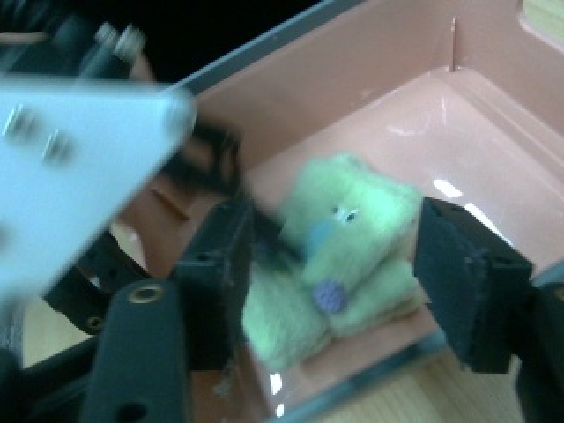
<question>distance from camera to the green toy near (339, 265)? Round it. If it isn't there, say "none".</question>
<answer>approximately 0.18 metres</answer>
